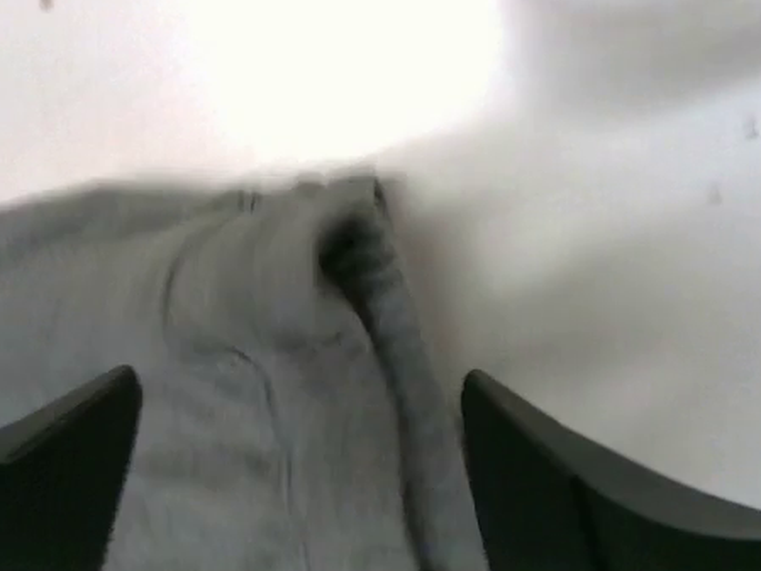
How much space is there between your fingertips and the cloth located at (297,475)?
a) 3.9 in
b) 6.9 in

a

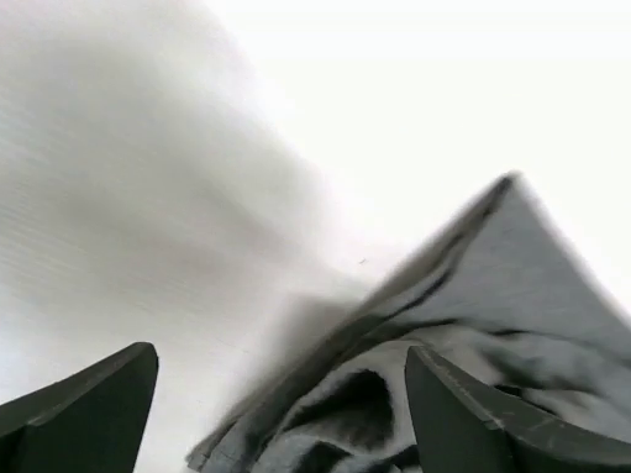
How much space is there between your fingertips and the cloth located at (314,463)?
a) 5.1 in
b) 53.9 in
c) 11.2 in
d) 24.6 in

a

